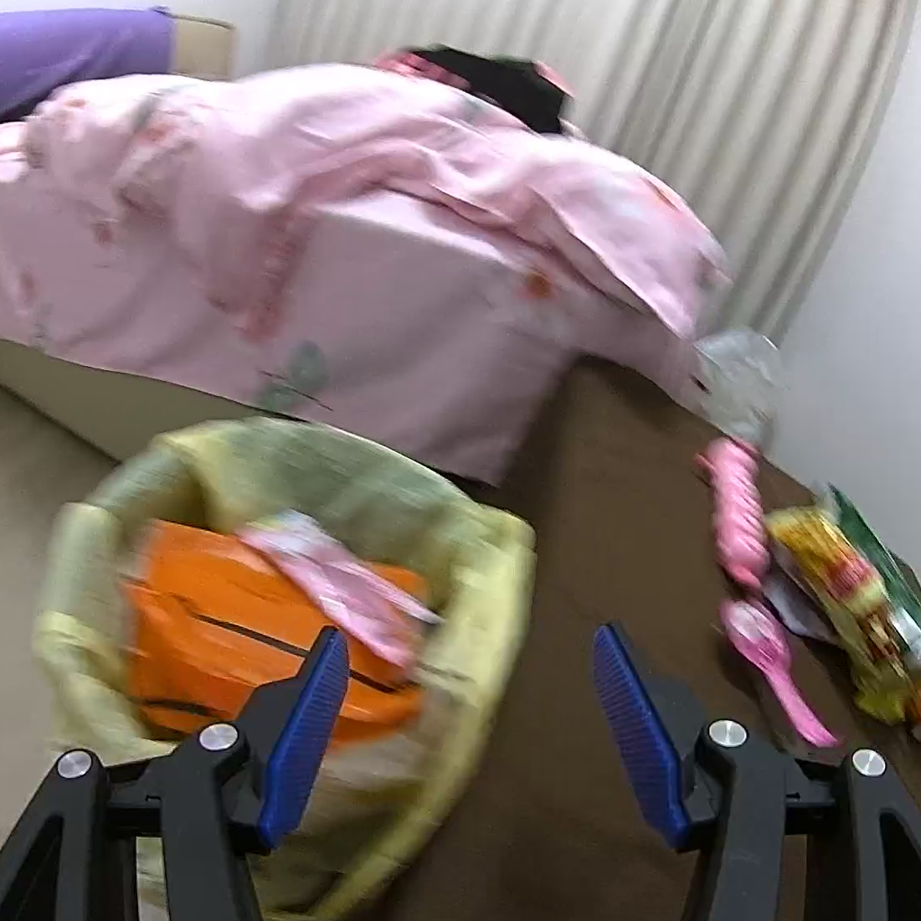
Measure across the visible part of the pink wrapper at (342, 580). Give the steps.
Real size ≈ 3.0 cm
Edge pixels: (321, 609), (359, 560)
Apparent size = sqrt((359 - 321)^2 + (609 - 560)^2) = 62 px
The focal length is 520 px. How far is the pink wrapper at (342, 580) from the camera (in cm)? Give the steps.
Distance from the camera = focal length * real size / apparent size = 520 * 3.0 / 62 = 25.2 cm
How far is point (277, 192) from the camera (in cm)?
40.9
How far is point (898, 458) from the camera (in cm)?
91.7
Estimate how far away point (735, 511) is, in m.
0.312
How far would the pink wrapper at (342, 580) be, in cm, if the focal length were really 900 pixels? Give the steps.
Distance from the camera = focal length * real size / apparent size = 900 * 3.0 / 62 = 43.5 cm
